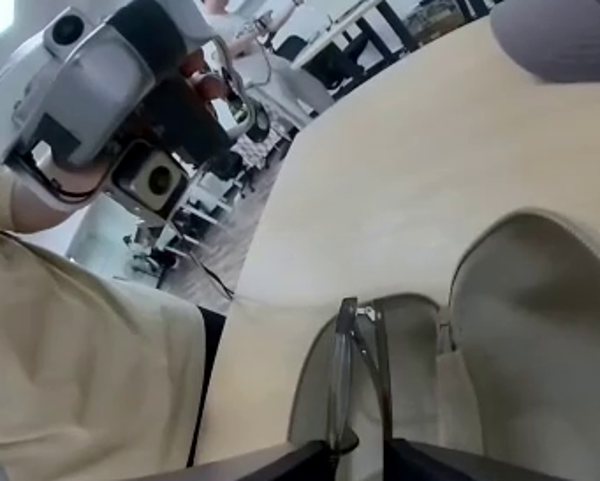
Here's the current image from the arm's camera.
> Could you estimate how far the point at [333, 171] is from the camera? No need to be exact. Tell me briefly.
About 13 inches from the camera.
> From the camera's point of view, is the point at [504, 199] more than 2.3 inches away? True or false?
True
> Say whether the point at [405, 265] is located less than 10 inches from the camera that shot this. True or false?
True
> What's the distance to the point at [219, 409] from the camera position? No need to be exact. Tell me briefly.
It's about 12 inches away.
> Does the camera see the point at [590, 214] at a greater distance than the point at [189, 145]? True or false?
False
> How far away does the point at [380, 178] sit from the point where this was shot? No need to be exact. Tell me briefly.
Estimated at 10 inches.
